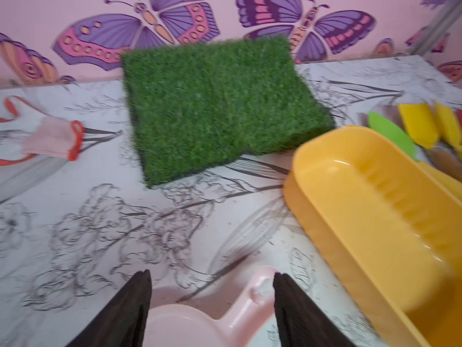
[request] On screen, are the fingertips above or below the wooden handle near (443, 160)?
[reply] below
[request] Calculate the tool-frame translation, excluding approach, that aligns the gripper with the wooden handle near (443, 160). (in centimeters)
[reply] right by 37.7cm, down by 4.0cm
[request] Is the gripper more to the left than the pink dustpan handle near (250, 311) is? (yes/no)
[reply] yes
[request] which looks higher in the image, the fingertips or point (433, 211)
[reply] point (433, 211)
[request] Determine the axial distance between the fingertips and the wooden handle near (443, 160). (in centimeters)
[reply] about 23.2cm
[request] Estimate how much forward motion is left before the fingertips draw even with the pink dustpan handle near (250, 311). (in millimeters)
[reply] about 49mm
